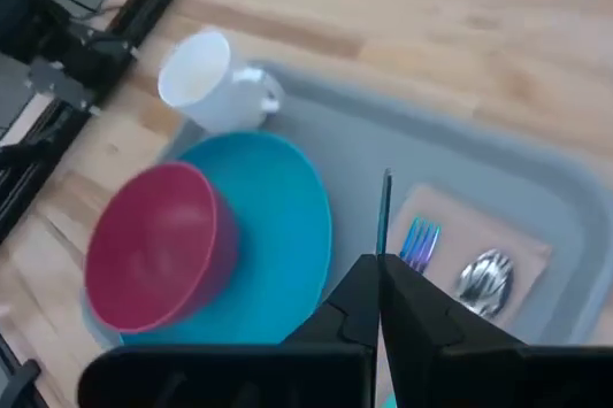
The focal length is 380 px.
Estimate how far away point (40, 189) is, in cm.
55.4
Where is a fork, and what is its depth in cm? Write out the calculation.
Location: (418, 247)
Endpoints: (406, 240), (433, 250)
Size in pixels = sqrt((433 - 406)^2 + (250 - 240)^2) = 29 px
True size: about 2.4 cm
Distance from the camera = focal length * true size / size in pixels = 380 * 2.4 / 29 = 31.4 cm
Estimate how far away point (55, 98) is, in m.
0.582
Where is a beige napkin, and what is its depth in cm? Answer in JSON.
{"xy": [474, 233], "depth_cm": 30.2}
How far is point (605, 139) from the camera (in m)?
0.299
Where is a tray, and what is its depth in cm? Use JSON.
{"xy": [361, 132], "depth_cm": 38.1}
